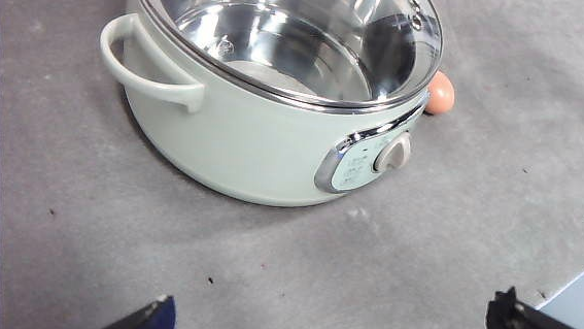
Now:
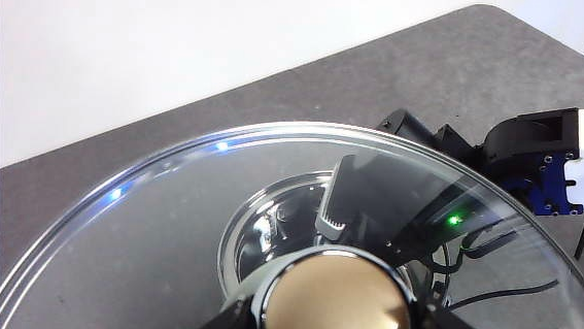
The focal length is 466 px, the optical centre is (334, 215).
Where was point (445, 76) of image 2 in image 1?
out of view
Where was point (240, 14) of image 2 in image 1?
out of view
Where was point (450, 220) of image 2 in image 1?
out of view
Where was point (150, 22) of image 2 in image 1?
out of view
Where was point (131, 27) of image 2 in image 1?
out of view
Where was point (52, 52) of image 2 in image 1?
out of view
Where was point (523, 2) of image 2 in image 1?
out of view
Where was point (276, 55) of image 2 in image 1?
out of view
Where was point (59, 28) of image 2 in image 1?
out of view
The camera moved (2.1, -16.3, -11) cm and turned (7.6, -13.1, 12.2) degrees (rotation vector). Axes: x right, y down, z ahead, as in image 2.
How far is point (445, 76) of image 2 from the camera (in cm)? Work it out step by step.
Match in image 1: out of view, so can't triangulate
Depth ≈ 94.9 cm
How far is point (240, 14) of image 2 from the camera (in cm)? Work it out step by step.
Match in image 1: out of view, so can't triangulate
Depth ≈ 79.4 cm
